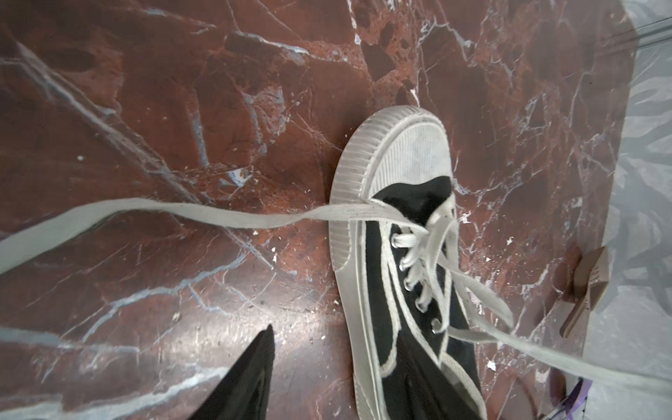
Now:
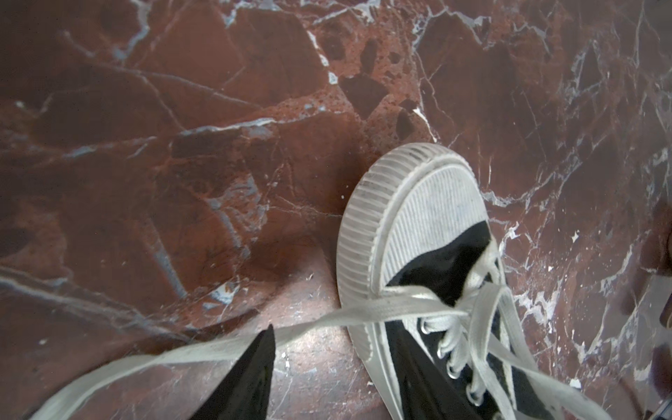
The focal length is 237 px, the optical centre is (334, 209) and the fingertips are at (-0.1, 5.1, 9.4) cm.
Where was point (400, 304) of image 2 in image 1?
[381, 211]
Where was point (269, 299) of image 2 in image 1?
[272, 197]
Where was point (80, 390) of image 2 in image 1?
[101, 209]
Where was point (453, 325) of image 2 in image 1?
[415, 245]
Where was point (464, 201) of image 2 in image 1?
[438, 154]
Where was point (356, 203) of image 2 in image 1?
[359, 134]
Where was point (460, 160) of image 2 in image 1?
[441, 125]
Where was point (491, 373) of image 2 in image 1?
[437, 283]
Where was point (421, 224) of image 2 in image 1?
[406, 160]
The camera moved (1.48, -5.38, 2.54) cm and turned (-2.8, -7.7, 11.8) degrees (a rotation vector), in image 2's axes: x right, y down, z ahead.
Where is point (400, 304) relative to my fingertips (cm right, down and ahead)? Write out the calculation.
Same point in image 1: (381, 211)
Lens distortion: small
Without the rotation = (381, 211) rotated by (2.8, 7.7, -11.8) degrees = (413, 186)
Disparity in y = 186 − 304 = -118 px
Pixels from centre = 186 − 209 = -23 px
Depth = (focal length × move down − pixels from centre × move ahead) ÷ disparity = (237 × (-5.38) − (-23) × 2.54) ÷ (-118) = (-1275.06 − (-58.42)) ÷ (-118) = -1216.64 ÷ (-118) = 10.3 cm
Right of the camera ≈ 2.9 cm
Down from the camera ≈ 3.9 cm
From the fingertips = (right, down, depth) − fingertips = (2.9, 3.9, 10.3) − (-0.1, 5.1, 9.4) = (3.0, -1.2, 0.9) cm
Between the fingers? maybe
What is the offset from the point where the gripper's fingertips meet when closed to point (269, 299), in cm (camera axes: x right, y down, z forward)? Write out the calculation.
Same point in image 1: (272, 197)
Lens distortion: small
Without the rotation = (272, 197) rotated by (2.8, 7.7, -11.8) degrees = (302, 195)
Disparity in y = 195 − 299 = -104 px
Pixels from centre = 195 − 209 = -14 px
Depth = (focal length × move down − pixels from centre × move ahead) ÷ disparity = (237 × (-5.38) − (-14) × 2.54) ÷ (-104) = (-1275.06 − (-35.56)) ÷ (-104) = -1239.5 ÷ (-104) = 11.9 cm
Right of the camera ≈ -3.3 cm
Down from the camera ≈ 4.3 cm
From the fingertips = (right, down, depth) − fingertips = (-3.3, 4.3, 11.9) − (-0.1, 5.1, 9.4) = (-3.2, -0.8, 2.5) cm
Between the fingers? no
